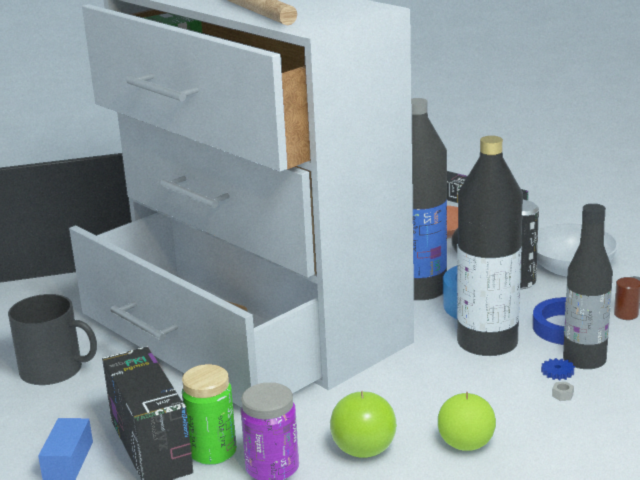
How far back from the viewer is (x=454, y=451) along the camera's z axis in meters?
1.417

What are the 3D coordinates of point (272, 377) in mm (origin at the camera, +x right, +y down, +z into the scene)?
(-62, 181, 1497)

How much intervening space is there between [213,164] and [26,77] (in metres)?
1.569

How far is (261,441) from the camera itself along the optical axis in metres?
1.347

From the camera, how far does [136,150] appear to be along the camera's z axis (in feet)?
5.564

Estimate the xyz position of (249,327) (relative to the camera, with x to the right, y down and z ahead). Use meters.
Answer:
(-0.089, 0.110, 1.437)

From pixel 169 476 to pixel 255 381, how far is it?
169mm

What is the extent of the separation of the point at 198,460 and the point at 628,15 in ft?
7.521

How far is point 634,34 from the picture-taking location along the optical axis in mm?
3066

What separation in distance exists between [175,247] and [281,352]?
41.3cm

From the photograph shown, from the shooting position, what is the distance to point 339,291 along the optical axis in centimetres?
151.2

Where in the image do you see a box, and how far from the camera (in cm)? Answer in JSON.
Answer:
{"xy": [148, 415], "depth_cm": 134.4}

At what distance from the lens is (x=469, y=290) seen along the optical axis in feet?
5.202

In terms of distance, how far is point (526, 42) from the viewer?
304.4 centimetres

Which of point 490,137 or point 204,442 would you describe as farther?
point 490,137

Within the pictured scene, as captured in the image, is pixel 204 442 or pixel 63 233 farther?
pixel 63 233

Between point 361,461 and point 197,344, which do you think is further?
point 197,344

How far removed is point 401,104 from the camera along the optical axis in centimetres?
149.1

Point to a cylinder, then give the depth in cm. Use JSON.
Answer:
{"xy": [627, 298], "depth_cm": 167.3}
